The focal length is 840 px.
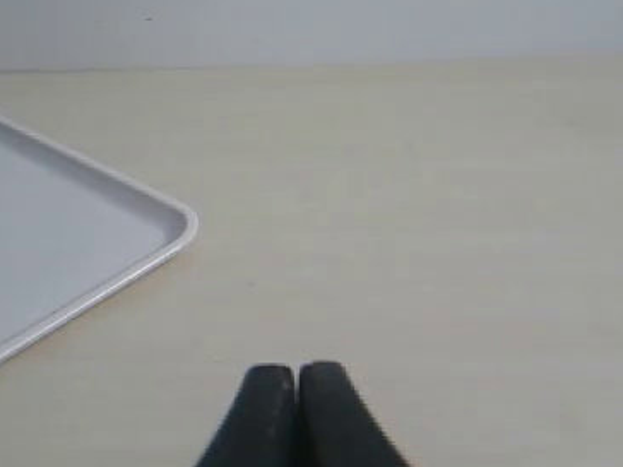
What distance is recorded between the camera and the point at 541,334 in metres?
0.414

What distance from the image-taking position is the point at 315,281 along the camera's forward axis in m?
0.448

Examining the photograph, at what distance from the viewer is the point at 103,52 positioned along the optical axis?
2.246 ft

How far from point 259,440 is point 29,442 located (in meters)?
0.295

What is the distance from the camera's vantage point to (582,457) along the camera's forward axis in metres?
0.354

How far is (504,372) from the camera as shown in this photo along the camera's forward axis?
0.393 metres

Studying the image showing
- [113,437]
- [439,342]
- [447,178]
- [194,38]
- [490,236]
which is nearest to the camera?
[113,437]

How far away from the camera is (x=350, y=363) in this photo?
15.66 inches

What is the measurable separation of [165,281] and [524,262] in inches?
7.62

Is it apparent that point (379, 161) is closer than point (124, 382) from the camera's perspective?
No

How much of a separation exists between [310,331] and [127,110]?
285 millimetres

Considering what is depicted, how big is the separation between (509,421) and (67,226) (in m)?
0.271

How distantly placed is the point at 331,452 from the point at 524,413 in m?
0.300

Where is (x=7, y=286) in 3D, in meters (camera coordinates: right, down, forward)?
(-0.161, 0.028, 0.445)

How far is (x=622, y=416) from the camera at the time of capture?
0.372 m

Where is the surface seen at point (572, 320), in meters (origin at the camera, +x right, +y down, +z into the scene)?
(0.128, 0.043, 0.423)

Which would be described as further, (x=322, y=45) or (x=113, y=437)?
(x=322, y=45)

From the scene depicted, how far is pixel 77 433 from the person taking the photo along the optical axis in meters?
0.364

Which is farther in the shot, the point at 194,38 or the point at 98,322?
the point at 194,38

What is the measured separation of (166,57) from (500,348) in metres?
0.404

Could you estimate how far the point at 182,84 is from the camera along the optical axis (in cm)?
66.1

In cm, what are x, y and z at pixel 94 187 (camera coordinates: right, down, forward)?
(-13.7, -2.9, 52.7)

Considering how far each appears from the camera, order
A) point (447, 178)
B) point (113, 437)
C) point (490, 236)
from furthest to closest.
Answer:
point (447, 178) > point (490, 236) > point (113, 437)
